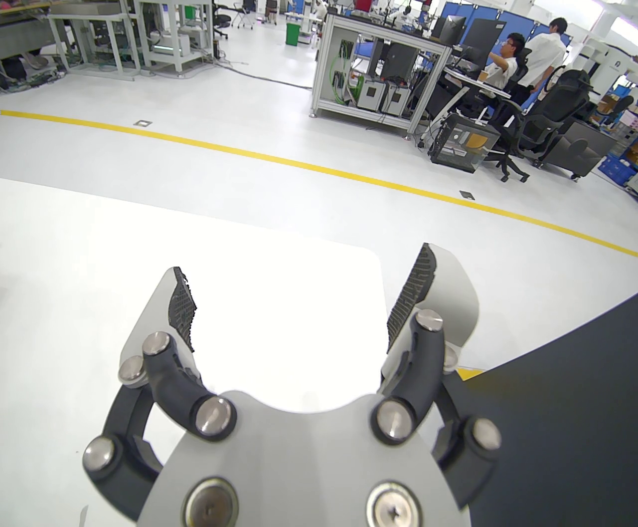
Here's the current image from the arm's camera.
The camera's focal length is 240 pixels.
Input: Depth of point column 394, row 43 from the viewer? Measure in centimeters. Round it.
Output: about 249 centimeters
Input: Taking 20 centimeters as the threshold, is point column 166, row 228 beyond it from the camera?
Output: yes
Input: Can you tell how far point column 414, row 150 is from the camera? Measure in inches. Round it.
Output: about 97 inches
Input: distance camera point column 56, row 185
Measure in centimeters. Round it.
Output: about 141 centimeters
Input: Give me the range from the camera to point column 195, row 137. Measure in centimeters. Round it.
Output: about 198 centimeters
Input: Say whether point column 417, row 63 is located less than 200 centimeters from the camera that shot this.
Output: no
